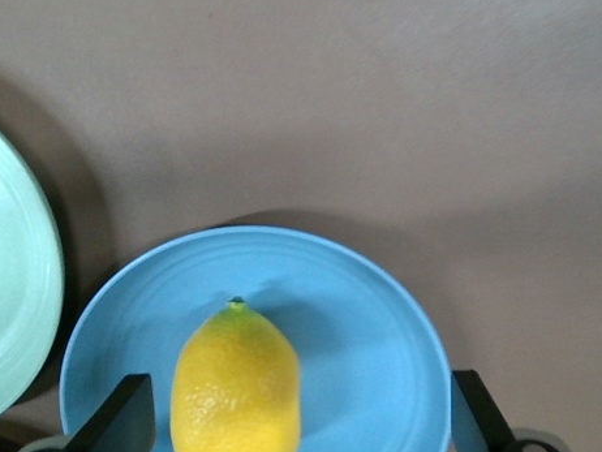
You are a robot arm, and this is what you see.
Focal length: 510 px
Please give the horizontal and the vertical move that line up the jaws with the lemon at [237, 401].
Shift 3.0 cm to the left and 3.3 cm down.

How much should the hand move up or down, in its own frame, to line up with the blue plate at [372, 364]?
The up/down offset of the blue plate at [372, 364] from the tool axis, in the gripper frame, is 4.1 cm down.

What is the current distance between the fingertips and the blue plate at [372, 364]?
Looks like 11.0 cm.

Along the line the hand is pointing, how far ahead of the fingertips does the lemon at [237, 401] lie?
Approximately 4.5 cm.

